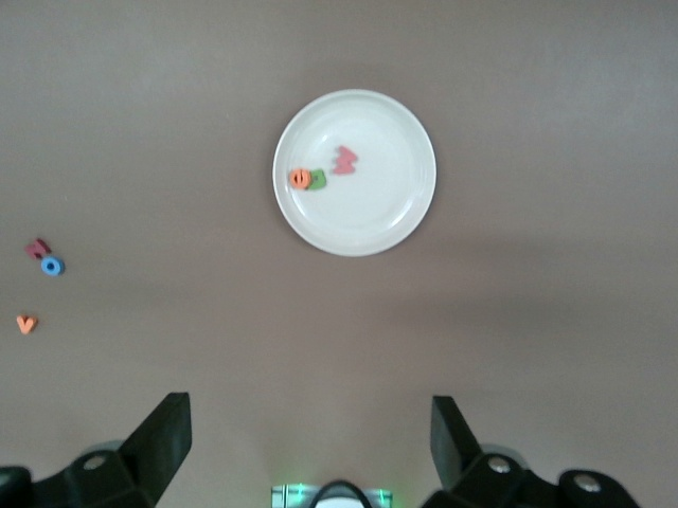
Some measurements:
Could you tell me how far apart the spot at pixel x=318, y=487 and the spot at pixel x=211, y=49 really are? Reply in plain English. ~651 mm
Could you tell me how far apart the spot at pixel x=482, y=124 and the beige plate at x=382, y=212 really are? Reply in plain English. ~163 mm
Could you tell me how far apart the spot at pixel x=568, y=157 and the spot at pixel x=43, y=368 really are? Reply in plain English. ~786 mm
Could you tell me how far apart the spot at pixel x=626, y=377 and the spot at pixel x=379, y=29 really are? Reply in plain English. ~594 mm
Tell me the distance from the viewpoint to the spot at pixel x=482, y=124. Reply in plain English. 504 mm from the camera.
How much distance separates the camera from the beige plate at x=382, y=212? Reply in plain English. The beige plate at x=382, y=212 sits about 529 mm away.
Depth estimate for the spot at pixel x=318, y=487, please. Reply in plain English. Roughly 654 mm from the viewpoint.
